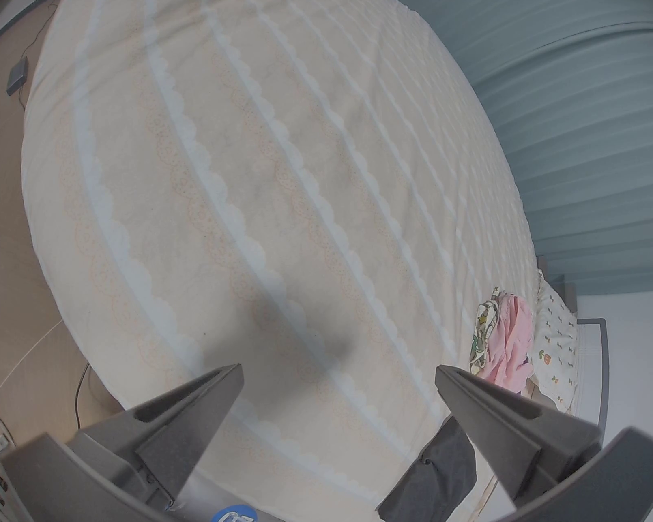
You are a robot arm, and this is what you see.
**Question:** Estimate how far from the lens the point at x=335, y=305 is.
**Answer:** about 18.5 cm

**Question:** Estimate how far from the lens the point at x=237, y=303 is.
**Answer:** about 14.2 cm

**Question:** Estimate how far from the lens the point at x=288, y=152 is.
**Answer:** about 17.8 cm

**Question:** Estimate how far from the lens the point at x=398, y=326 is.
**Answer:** about 22.5 cm

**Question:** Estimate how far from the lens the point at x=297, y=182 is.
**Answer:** about 17.9 cm

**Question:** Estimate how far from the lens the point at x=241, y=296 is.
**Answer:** about 14.3 cm

